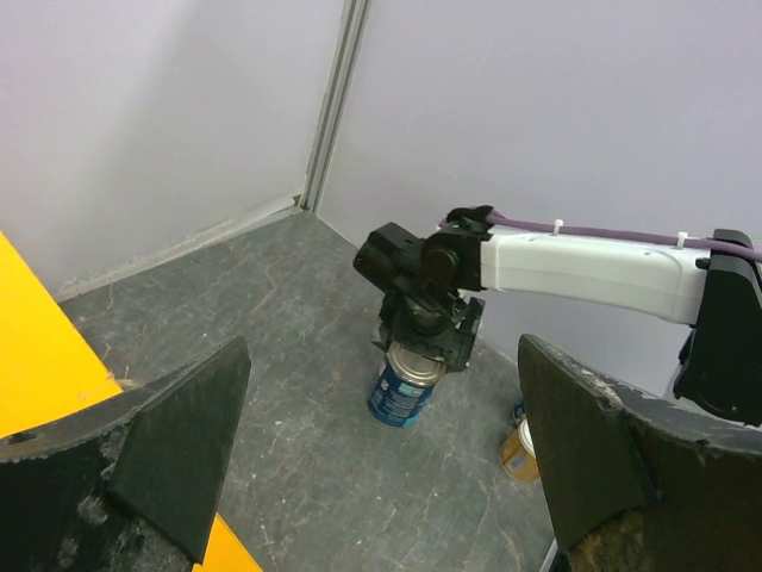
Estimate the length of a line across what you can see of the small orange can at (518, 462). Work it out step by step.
Physical span ~ 7.0 cm
Endpoints: (512, 431), (523, 480)
Span in the image = sqrt((523 - 512)**2 + (480 - 431)**2) = 50 px
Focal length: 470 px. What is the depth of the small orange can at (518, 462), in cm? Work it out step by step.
Distance = focal length * physical span / span in the image = 470 * 7.0 / 50 = 65.8 cm
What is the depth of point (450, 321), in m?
0.552
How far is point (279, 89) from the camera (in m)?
0.764
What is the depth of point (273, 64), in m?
0.720
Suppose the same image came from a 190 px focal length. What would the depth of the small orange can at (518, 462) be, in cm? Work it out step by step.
Distance = focal length * physical span / span in the image = 190 * 7.0 / 50 = 26.6 cm
